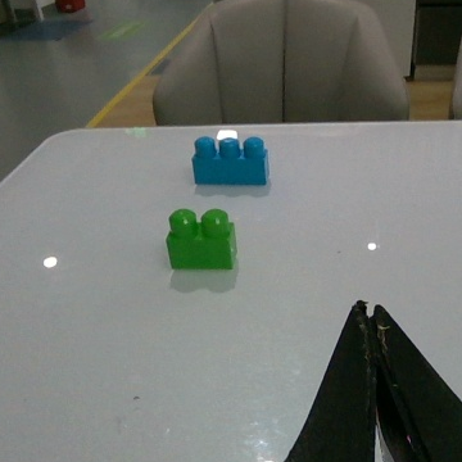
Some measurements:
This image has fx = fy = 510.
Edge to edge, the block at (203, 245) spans 7 centimetres.
